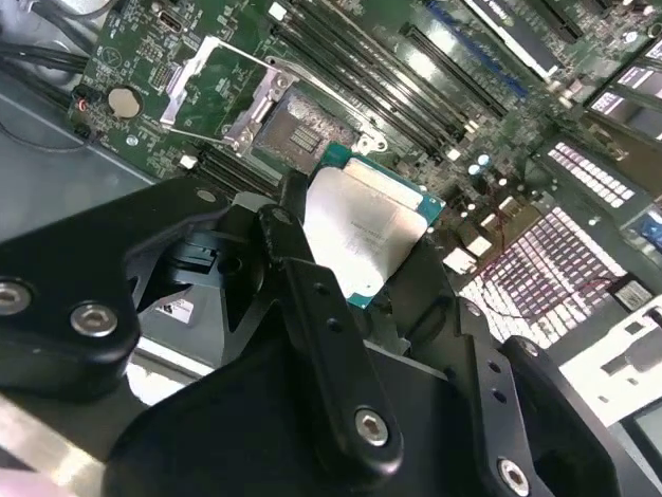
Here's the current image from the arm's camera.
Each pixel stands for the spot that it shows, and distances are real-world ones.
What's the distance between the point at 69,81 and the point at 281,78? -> around 6.1 in
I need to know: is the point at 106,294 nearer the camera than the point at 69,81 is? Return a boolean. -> true
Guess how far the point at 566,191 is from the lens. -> around 11.3 in
